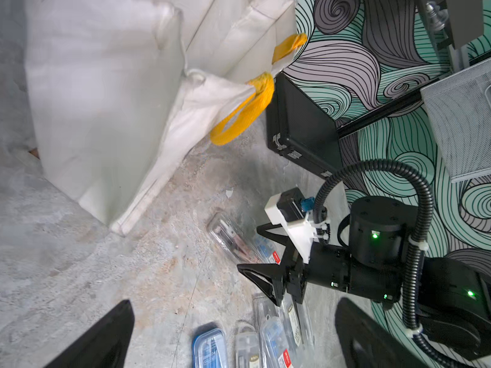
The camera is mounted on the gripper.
**Question:** What's the left-right separation from the fingertips to the yellow woven strap handle at 253,105? (in m)
**Answer:** Right 0.016 meters

**Question:** What's the along-axis gap between the gripper tips and the yellow woven strap handle at 253,105? (in m)
**Answer:** 0.121 meters

**Question:** For the gripper to line up with the yellow woven strap handle at 253,105, what vertical move in the end effector's frame is needed? (in m)
**Answer:** Up 0.068 meters

